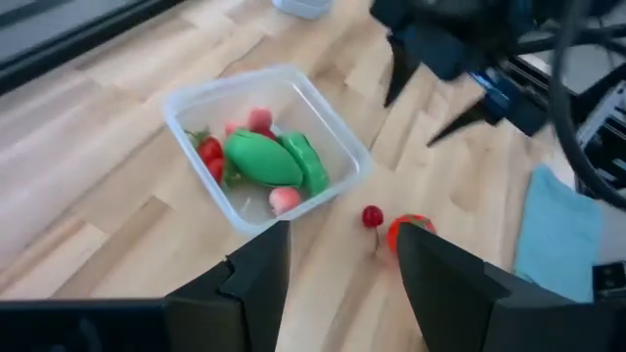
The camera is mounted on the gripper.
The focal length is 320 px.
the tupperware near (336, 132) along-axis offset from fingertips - 279 mm
